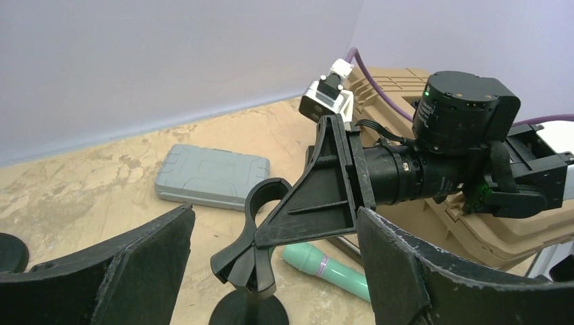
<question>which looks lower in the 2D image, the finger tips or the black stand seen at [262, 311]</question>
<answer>the black stand seen at [262, 311]</answer>
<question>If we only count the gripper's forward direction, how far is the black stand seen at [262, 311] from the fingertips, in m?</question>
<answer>0.038 m</answer>
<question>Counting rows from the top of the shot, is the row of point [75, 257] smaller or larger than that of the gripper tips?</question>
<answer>larger</answer>
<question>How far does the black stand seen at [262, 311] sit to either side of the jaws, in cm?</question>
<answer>left 3.3 cm</answer>
